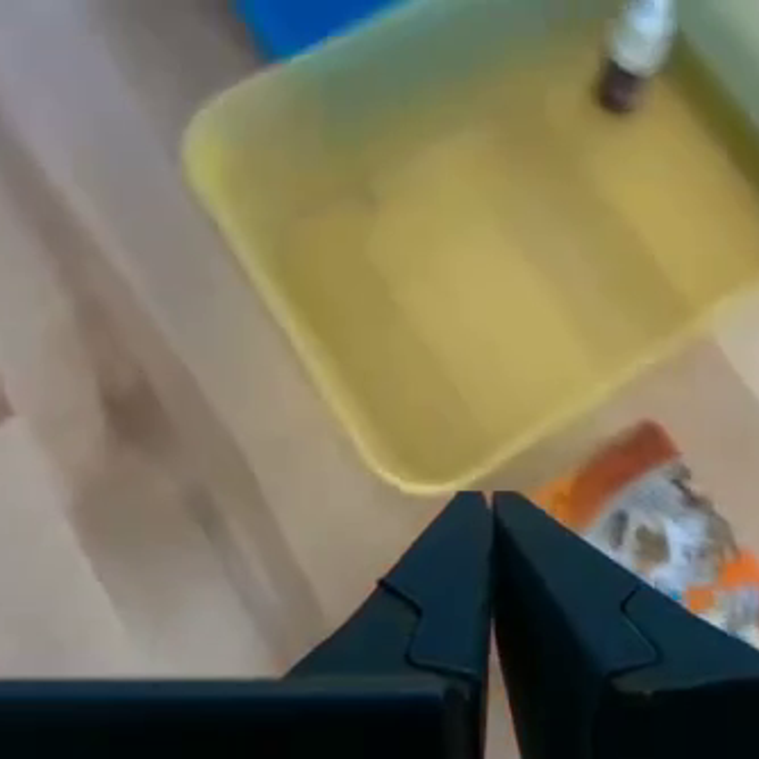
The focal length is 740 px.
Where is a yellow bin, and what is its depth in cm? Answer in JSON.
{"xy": [494, 237], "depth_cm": 26.4}
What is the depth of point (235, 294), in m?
0.26
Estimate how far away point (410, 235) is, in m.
0.26
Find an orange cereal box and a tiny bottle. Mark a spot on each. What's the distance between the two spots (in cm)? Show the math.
Orange cereal box: pixel (626, 501), depth ≈ 20.2 cm
Tiny bottle: pixel (641, 42), depth ≈ 24.3 cm
Offset in the image plane ≈ 14.7 cm
Depth offset = 24.3 − 20.2 = 4.1 cm
Distance = √(offset in the image plane² + depth offset²) = √(14.7² + 4.1²) = 15.3 cm
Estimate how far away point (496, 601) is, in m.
0.09
